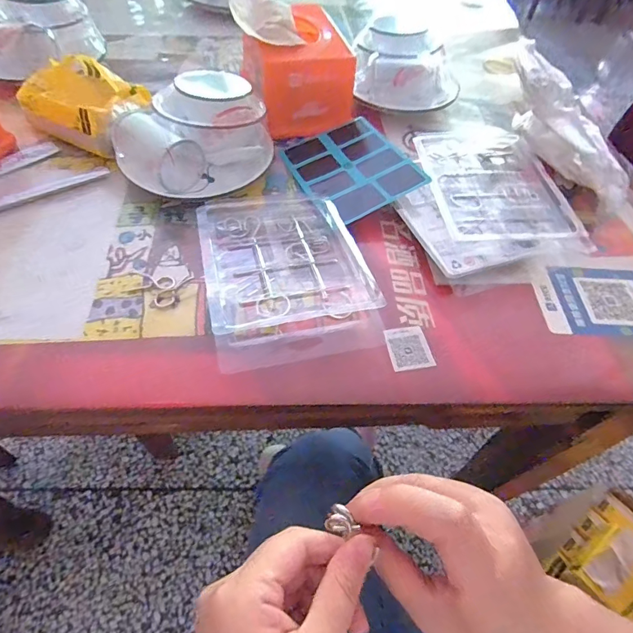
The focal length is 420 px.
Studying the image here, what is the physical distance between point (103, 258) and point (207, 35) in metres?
0.453

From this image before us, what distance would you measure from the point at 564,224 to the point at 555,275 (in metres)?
0.048

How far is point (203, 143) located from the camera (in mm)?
407

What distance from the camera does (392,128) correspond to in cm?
53.1

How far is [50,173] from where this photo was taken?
434 millimetres

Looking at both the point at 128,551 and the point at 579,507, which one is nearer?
the point at 579,507

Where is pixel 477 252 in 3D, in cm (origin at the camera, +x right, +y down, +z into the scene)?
(14.8, -5.9, 38.8)

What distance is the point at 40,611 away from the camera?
0.809 metres

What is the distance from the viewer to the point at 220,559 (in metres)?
0.884

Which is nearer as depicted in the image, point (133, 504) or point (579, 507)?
point (579, 507)

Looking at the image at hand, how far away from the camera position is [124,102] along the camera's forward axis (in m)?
0.447

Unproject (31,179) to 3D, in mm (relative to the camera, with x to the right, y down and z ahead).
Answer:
(-287, -138, 427)

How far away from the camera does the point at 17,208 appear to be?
0.404 metres

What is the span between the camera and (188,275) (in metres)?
0.371

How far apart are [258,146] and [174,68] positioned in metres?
0.247

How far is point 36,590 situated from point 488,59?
1244 mm

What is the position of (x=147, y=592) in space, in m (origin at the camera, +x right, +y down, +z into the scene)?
(-0.338, 0.550, 0.845)

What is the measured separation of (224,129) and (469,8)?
751 mm

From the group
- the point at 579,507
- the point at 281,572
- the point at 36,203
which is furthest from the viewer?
the point at 579,507

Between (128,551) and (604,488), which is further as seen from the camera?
(128,551)

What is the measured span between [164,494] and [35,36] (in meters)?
0.853

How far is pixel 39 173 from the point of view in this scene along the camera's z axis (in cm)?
43.2

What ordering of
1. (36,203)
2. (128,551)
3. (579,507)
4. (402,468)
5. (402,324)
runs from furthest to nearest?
(402,468), (128,551), (579,507), (36,203), (402,324)
